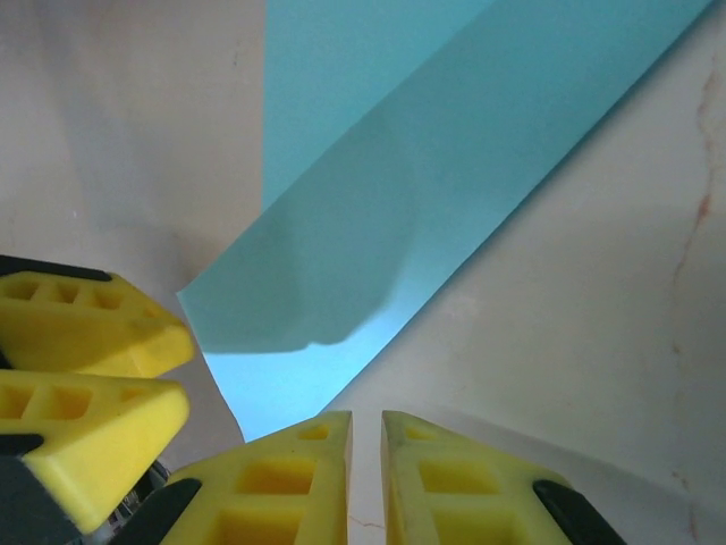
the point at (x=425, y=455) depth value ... 7.1 cm
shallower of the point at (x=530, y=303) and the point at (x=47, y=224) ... the point at (x=530, y=303)
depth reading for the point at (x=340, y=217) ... 11.4 cm
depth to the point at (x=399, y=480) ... 6.4 cm
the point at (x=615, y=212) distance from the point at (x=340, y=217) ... 6.3 cm
